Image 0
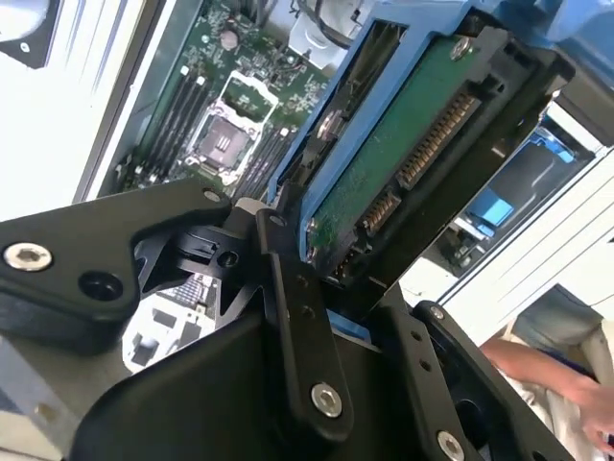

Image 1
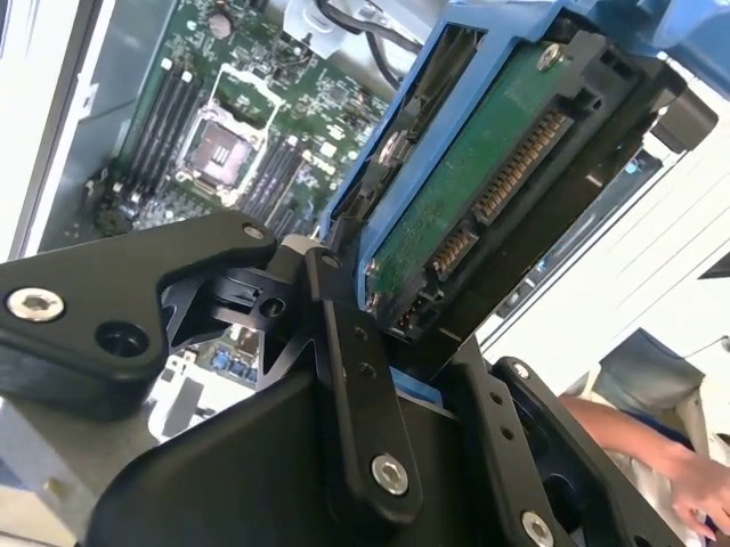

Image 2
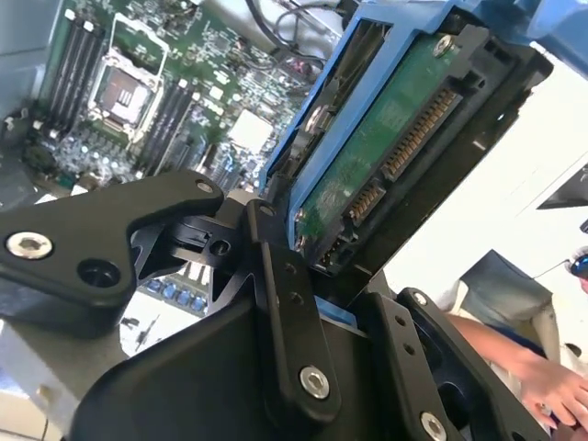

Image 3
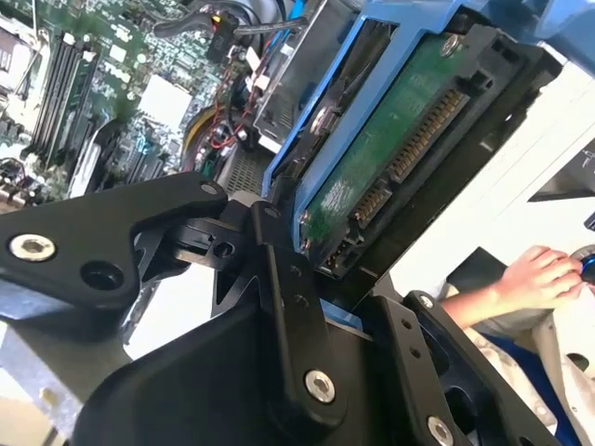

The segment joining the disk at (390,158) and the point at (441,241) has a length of 47.6 cm.
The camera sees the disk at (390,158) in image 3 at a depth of 9.4 cm.
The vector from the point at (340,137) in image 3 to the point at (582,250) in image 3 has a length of 77.6 cm.
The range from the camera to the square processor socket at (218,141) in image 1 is 48.5 cm.
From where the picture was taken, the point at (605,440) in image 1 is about 90.7 cm away.
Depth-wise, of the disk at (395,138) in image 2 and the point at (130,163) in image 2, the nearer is the disk at (395,138) in image 2.
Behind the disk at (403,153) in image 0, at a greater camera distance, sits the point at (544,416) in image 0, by 75.0 cm.
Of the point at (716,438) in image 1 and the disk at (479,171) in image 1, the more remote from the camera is the point at (716,438) in image 1.
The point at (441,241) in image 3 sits 53.1 cm from the camera.
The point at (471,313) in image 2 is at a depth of 110.4 cm.
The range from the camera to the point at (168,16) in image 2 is 41.9 cm.
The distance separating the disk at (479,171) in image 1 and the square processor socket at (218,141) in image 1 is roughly 44.4 cm.
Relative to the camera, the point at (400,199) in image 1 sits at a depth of 12.3 cm.
